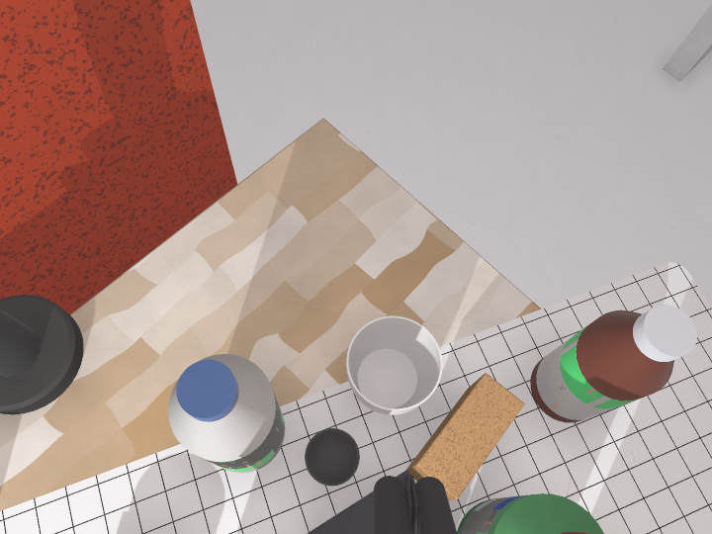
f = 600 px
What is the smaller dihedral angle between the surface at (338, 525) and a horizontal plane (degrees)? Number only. 0
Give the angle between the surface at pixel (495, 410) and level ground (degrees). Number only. 0
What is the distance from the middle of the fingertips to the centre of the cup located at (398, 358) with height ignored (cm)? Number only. 9.9
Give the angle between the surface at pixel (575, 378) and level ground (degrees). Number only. 90
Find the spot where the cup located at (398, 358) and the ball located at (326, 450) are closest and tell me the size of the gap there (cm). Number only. 2.3
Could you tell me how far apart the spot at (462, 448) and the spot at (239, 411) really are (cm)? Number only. 16.0
